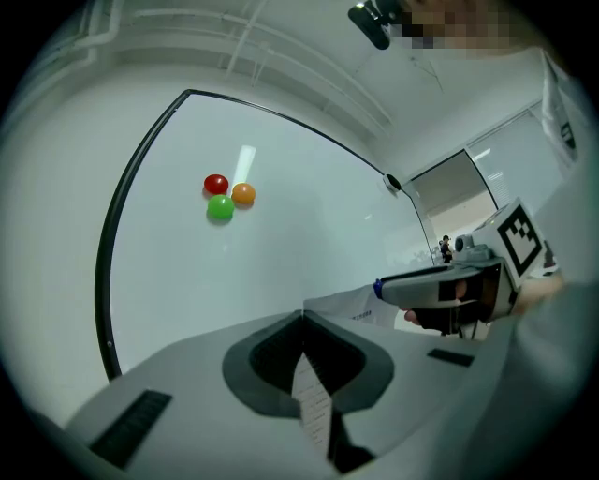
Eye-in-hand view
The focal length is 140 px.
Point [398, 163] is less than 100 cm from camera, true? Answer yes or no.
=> No.
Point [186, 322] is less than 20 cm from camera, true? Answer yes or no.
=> Yes.
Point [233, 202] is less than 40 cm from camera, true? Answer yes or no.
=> Yes.
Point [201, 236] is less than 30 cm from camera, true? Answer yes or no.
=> Yes.
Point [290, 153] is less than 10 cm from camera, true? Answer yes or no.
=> No.
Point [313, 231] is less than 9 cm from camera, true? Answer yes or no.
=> No.
